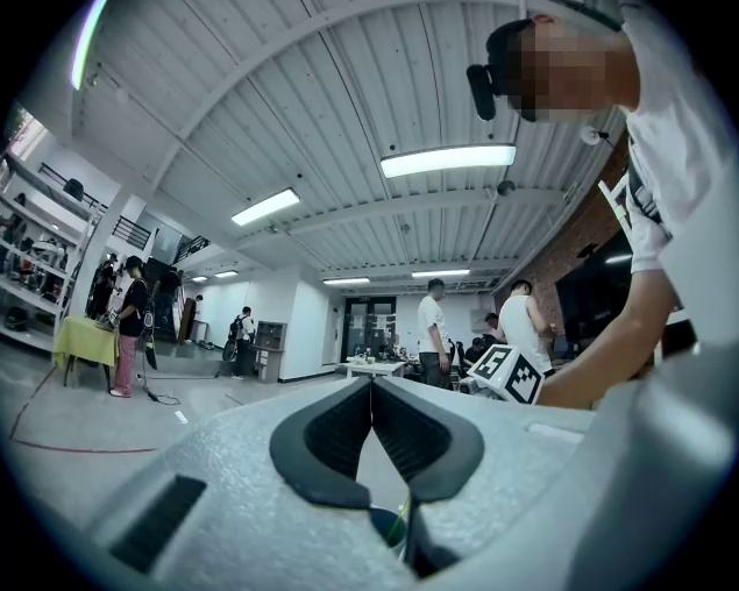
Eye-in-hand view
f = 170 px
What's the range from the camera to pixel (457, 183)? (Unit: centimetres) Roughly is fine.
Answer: 203
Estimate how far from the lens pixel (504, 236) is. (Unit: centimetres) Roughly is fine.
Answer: 295
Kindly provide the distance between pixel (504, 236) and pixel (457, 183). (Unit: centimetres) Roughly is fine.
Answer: 181
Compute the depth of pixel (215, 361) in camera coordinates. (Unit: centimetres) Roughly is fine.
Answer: 309
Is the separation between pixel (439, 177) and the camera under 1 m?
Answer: no
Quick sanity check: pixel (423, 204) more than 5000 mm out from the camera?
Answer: no
